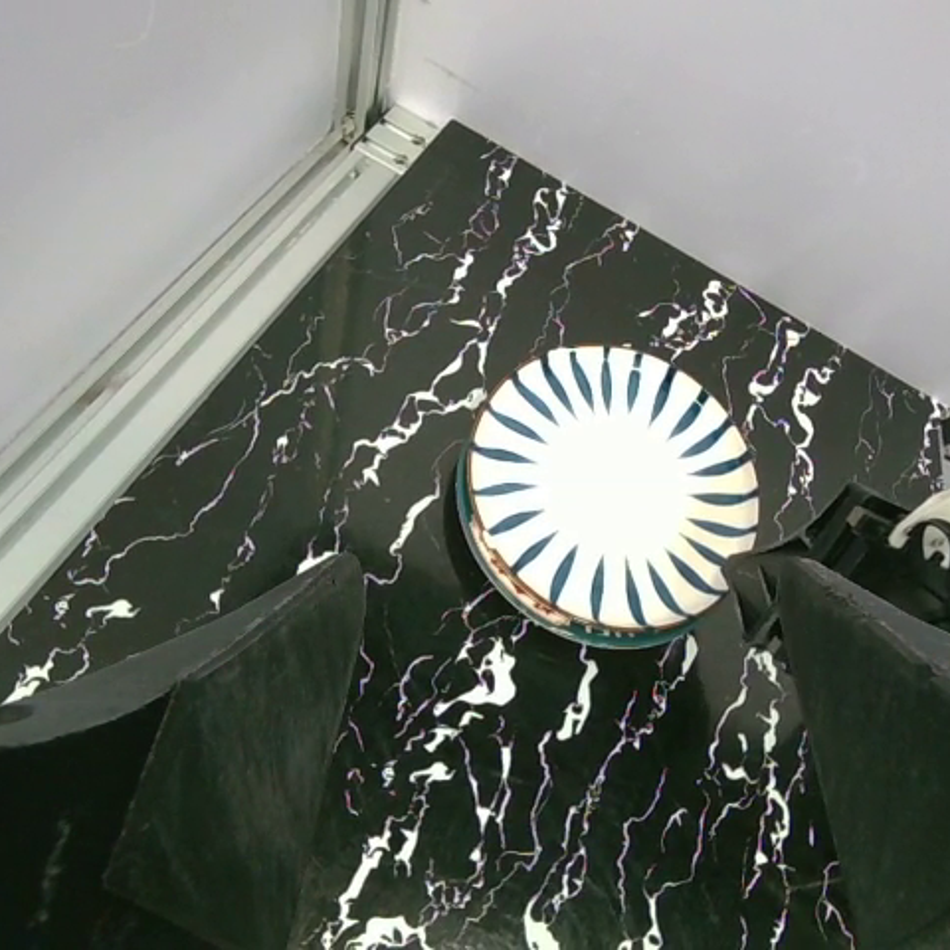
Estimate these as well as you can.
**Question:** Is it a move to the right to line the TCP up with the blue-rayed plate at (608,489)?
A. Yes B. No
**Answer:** A

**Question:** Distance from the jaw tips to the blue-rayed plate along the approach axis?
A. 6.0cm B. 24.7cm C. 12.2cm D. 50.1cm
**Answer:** B

